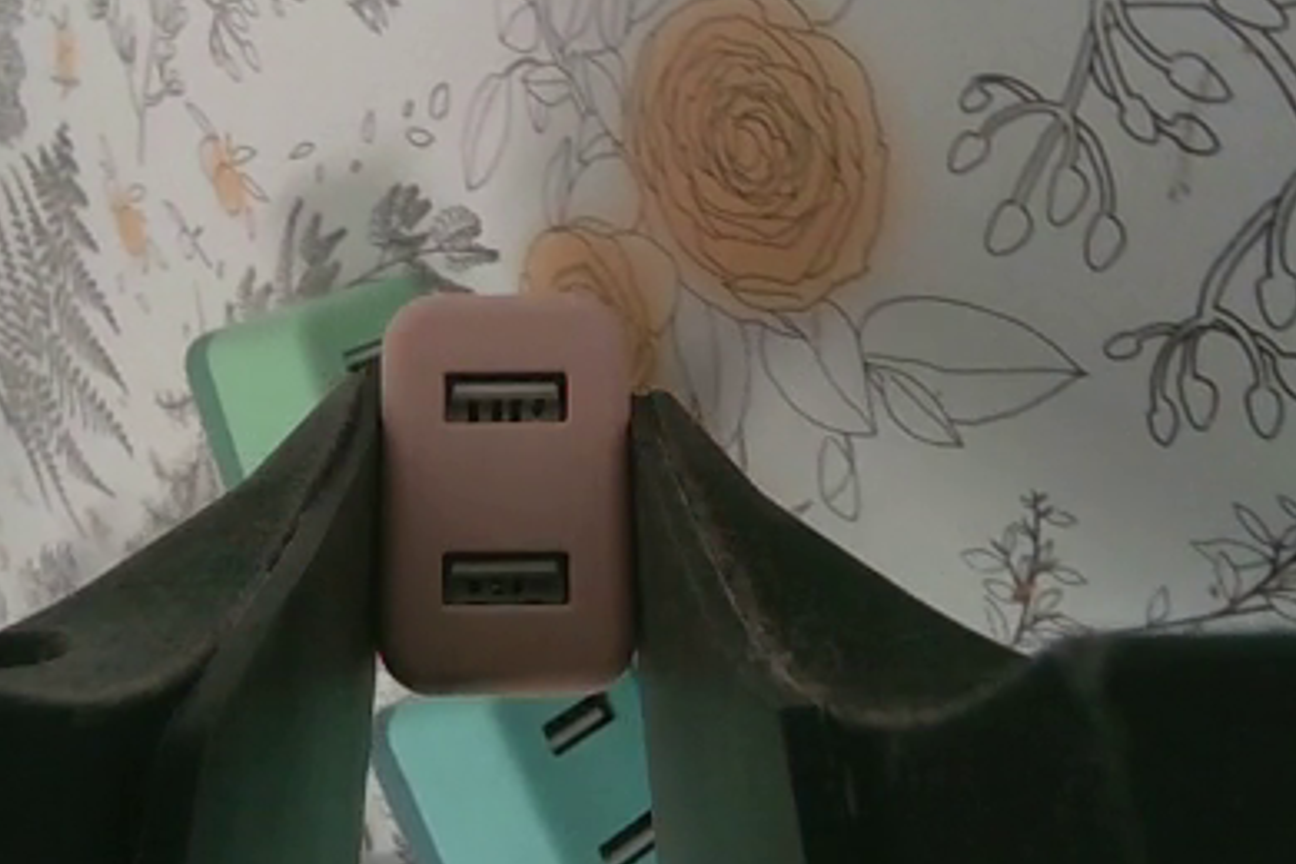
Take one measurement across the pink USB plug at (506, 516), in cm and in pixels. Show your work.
True span ≈ 3.9 cm
Endpoints: (506, 297), (506, 692)
Span in the image = 692 - 297 = 395 px
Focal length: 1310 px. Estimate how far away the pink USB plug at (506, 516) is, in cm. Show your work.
Depth = focal length · true span / span in the image = 1310 · 3.9 / 395 = 12.9 cm
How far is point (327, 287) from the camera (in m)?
0.239
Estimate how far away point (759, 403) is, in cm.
16.1
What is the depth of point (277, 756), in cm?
7.6
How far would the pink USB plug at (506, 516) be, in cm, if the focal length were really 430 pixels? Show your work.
Depth = focal length · true span / span in the image = 430 · 3.9 / 395 = 4.2 cm
